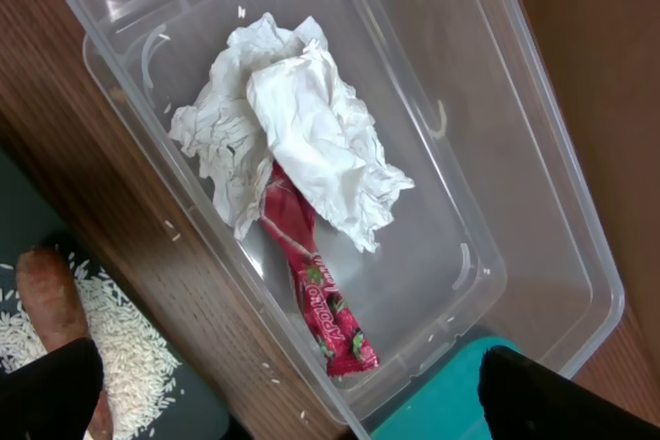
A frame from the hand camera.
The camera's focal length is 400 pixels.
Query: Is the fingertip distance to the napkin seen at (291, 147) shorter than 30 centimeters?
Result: yep
